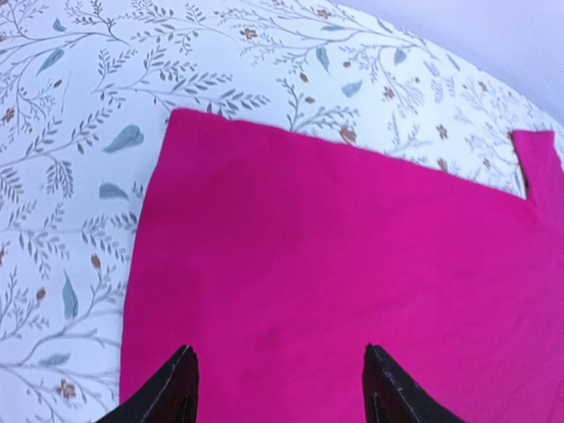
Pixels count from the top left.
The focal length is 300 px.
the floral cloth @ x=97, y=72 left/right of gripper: Left
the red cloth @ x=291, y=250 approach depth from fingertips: 4 inches
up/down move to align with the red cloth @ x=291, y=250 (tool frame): Down: 1 inch
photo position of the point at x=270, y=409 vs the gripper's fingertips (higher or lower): Lower
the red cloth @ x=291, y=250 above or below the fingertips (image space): Above
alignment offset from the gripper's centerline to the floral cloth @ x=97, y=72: Left: 6 inches, up: 4 inches
